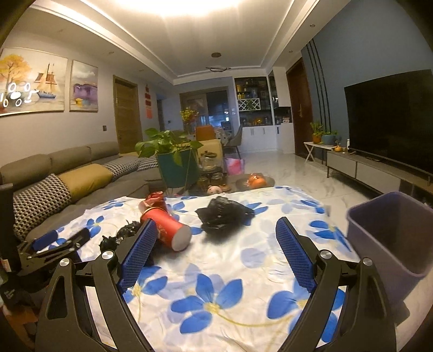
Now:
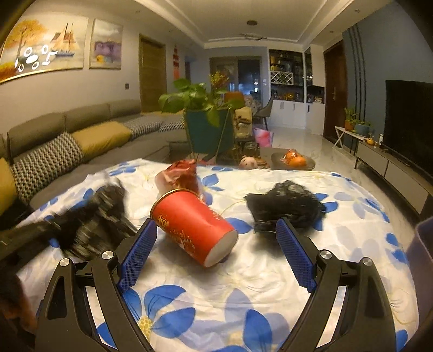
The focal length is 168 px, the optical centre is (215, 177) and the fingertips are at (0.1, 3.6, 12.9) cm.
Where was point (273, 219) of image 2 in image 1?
[209, 220]
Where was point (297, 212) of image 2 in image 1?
[223, 214]
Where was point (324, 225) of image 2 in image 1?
[252, 221]
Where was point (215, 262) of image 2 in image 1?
[178, 249]
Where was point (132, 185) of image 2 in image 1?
[122, 214]
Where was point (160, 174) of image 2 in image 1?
[141, 203]
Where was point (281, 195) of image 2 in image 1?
[212, 205]
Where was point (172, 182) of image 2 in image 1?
[149, 206]
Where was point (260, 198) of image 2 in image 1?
[203, 210]
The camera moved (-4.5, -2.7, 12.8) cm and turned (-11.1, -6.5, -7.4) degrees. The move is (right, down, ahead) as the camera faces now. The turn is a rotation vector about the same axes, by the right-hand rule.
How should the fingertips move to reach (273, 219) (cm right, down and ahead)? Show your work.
Match in image 1: (209, 220)
Lens distortion: too large to triangulate
Depth by eye ≈ 17.7 cm
Right of the camera ≈ 6.5 cm
Down from the camera ≈ 4.7 cm
From the fingertips = (right, down, depth) − fingertips = (6.5, 4.7, 17.7) − (0.1, 3.6, 12.9) = (6.4, 1.1, 4.8) cm
Would the fingertips close on that exact spot? no
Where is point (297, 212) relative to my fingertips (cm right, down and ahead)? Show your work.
Match in image 1: (223, 214)
Lens distortion: too large to triangulate
Depth by eye ≈ 16.4 cm
Right of the camera ≈ 8.8 cm
Down from the camera ≈ 3.8 cm
From the fingertips = (right, down, depth) − fingertips = (8.8, 3.8, 16.4) − (0.1, 3.6, 12.9) = (8.7, 0.2, 3.5) cm
Would the fingertips close on that exact spot? no
